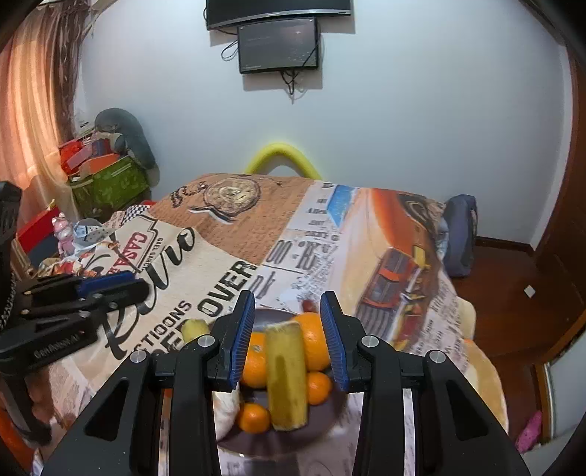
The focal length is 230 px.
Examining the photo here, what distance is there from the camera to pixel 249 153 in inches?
49.03

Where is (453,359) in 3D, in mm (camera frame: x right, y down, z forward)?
(215, 158, 216)

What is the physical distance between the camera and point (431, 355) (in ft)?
0.213

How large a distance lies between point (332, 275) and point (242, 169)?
1.130 m

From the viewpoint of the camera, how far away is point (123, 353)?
0.742 ft

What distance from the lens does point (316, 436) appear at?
160 millimetres

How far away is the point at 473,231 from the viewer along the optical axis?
3.267 ft

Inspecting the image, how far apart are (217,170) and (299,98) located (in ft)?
2.177

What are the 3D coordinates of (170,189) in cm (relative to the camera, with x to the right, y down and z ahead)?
(-88.9, -35.4, 147.2)

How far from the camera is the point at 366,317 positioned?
29.3 centimetres

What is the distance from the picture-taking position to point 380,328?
278mm

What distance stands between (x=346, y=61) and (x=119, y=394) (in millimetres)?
1272

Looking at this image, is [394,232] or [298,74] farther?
[298,74]

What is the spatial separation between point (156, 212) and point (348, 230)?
42.4 centimetres

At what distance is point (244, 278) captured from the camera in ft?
1.200

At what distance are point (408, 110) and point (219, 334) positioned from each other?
1.269m

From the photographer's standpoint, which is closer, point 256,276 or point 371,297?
point 371,297

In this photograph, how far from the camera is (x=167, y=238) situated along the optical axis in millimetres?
415

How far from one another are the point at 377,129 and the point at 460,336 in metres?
1.083

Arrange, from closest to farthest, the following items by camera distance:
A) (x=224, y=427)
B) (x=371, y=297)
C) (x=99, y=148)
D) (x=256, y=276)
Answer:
(x=224, y=427) < (x=371, y=297) < (x=256, y=276) < (x=99, y=148)

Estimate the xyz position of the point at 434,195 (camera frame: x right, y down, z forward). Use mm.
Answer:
(853, -261, 1180)

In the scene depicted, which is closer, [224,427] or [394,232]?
[224,427]

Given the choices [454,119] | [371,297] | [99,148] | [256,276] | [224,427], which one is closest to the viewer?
[224,427]
